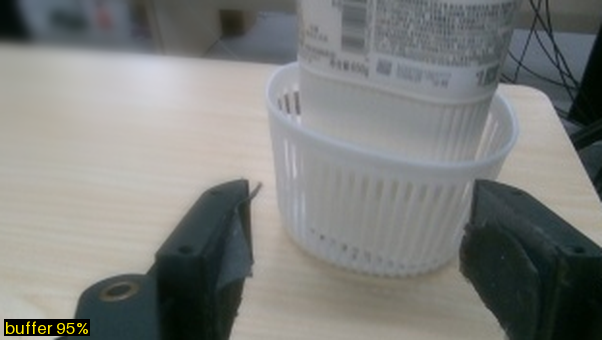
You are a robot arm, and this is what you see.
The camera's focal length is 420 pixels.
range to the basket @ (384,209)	21.2 centimeters
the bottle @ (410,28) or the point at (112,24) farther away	The point at (112,24)
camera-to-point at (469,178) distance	19.4 centimeters
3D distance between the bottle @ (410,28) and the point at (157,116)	29.8 centimeters
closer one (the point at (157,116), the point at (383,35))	The point at (383,35)
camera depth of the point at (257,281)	25.3 centimeters
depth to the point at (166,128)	39.0 centimeters
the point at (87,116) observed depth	41.0 centimeters
